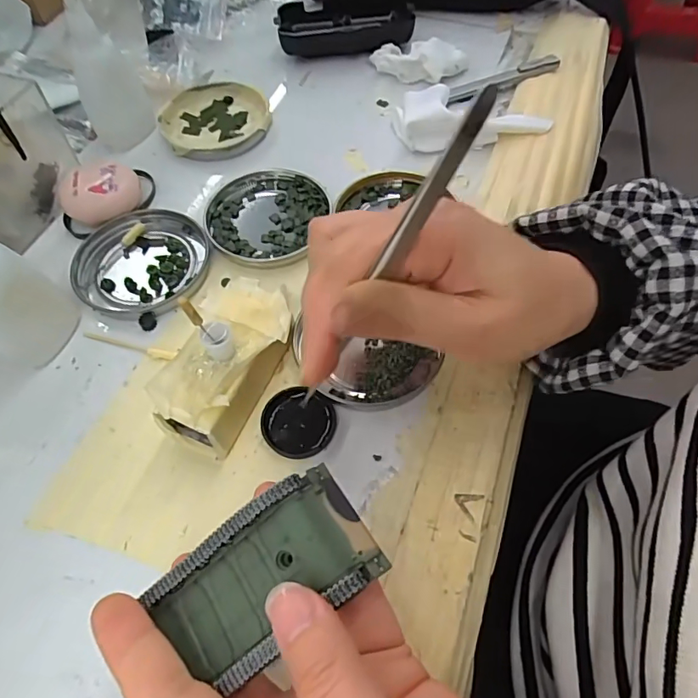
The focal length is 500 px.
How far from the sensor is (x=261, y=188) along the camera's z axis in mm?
338

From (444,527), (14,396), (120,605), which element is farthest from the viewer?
(14,396)

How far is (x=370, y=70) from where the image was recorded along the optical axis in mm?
407

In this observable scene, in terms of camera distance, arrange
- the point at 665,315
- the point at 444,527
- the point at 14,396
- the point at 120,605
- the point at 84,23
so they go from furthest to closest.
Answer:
1. the point at 84,23
2. the point at 14,396
3. the point at 444,527
4. the point at 665,315
5. the point at 120,605

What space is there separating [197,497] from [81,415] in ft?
0.26

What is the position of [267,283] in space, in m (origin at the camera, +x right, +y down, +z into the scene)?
(-0.050, -0.040, 0.300)

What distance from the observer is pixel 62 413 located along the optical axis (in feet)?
0.84

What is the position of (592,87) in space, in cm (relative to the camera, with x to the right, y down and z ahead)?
(18.8, -20.3, 38.4)

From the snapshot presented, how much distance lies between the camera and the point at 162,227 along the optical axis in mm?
322

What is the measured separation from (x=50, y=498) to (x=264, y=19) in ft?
1.37

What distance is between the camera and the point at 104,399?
260mm

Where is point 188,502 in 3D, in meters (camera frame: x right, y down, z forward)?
(-0.075, 0.071, 0.232)

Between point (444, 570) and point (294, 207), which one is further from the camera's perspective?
point (294, 207)

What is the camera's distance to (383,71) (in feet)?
1.31

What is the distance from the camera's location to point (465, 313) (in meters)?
0.18

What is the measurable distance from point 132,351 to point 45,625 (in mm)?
132

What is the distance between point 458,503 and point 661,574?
0.264 feet

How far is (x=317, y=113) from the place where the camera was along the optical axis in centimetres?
38.8

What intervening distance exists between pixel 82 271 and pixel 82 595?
183 millimetres

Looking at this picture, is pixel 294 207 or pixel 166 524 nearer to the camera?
pixel 166 524

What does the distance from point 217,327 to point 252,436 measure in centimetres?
5.9

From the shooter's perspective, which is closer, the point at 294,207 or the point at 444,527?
the point at 444,527

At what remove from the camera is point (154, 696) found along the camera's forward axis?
5.75 inches
